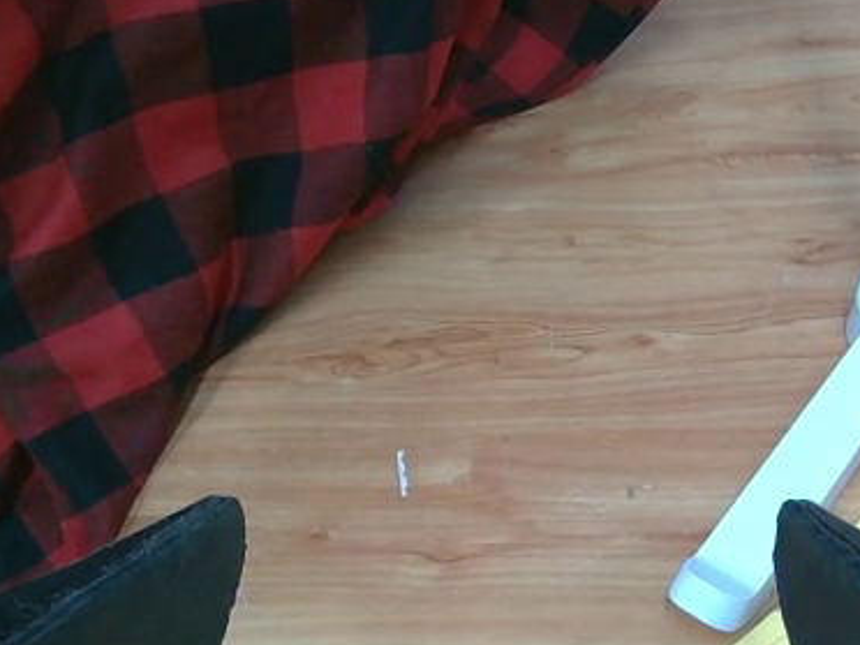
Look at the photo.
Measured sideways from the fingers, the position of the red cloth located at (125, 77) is 17.9 cm to the left.
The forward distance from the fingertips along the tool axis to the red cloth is 28.6 cm.
